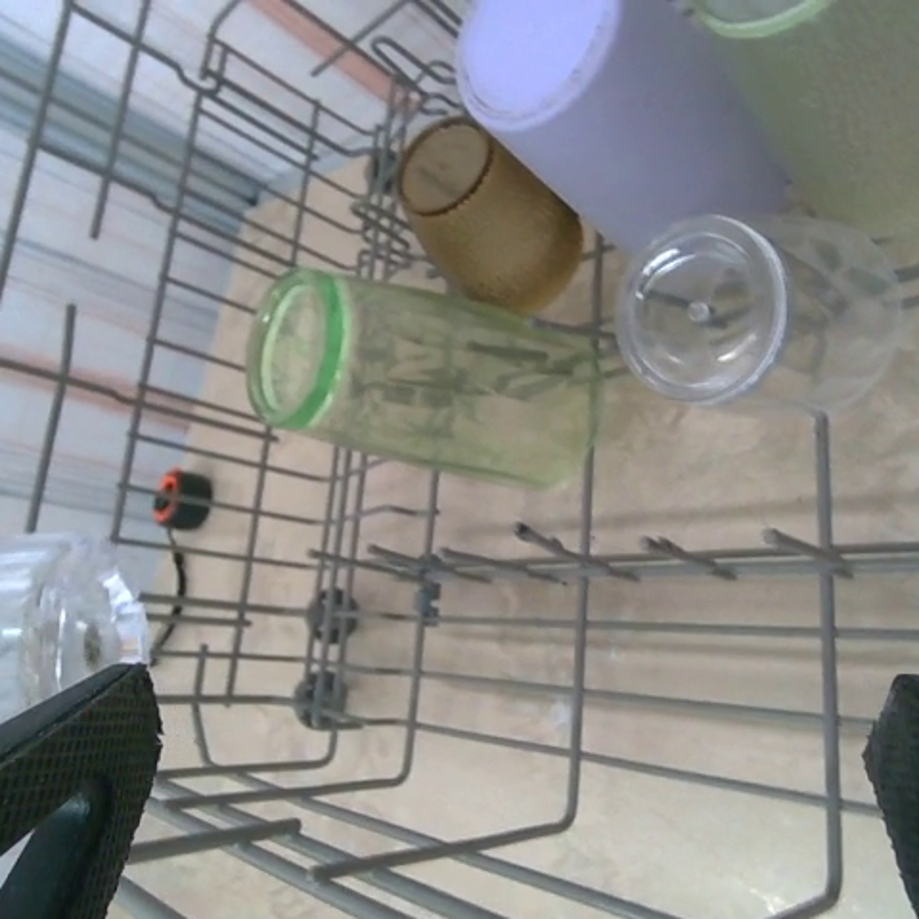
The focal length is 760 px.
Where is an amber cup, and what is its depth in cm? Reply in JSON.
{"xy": [483, 190], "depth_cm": 31.7}
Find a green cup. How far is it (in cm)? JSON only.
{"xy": [418, 374], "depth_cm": 28.0}
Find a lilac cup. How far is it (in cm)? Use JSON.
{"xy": [611, 96], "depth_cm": 22.3}
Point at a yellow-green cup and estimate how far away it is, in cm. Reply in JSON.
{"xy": [877, 77], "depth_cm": 20.0}
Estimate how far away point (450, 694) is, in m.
0.426
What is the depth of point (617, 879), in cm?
32.8
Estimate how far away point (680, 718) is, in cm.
32.6
